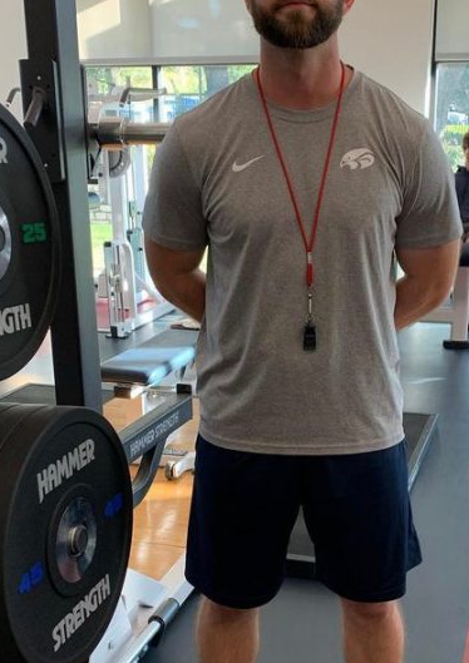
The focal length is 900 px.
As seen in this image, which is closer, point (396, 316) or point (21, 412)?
point (21, 412)

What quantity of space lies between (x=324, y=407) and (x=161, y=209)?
0.46 m

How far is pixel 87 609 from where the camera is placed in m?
1.31

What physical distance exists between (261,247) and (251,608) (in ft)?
2.31

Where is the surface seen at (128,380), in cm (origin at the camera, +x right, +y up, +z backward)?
(-38, -17, -320)

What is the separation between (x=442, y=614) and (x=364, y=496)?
1.14 metres

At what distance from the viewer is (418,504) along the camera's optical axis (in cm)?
333

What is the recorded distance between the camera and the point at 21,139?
1323 mm

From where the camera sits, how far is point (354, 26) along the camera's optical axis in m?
6.72

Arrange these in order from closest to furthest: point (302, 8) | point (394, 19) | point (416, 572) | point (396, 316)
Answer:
point (302, 8)
point (396, 316)
point (416, 572)
point (394, 19)

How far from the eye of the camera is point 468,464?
3.75 meters

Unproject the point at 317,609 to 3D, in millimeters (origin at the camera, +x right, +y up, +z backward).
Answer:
(242, -805, -2560)

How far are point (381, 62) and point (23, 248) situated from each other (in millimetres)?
5862

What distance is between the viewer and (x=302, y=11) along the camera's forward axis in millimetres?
1499

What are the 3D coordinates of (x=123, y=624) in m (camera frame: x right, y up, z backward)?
(-0.28, -0.75, -2.25)

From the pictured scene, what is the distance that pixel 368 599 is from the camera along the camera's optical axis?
1640mm

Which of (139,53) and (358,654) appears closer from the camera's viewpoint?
(358,654)

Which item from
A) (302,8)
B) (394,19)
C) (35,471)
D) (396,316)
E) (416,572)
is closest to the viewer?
(35,471)

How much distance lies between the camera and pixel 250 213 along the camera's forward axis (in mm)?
1519

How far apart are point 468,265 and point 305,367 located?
14.1ft

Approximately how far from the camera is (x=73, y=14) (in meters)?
1.76

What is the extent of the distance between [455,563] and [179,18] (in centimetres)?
538

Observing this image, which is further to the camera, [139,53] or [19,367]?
[139,53]
